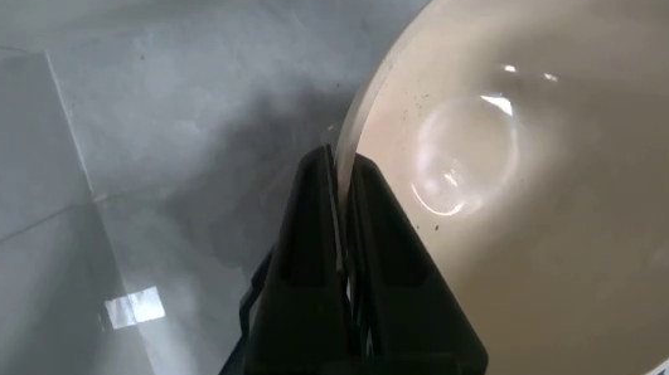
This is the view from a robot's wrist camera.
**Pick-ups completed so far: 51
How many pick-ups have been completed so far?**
51 pick-ups

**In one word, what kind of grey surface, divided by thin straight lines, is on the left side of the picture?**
Tiles

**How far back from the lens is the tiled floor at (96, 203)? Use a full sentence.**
The depth of the tiled floor at (96, 203) is 0.618 metres.

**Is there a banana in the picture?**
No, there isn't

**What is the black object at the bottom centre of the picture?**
A gripper

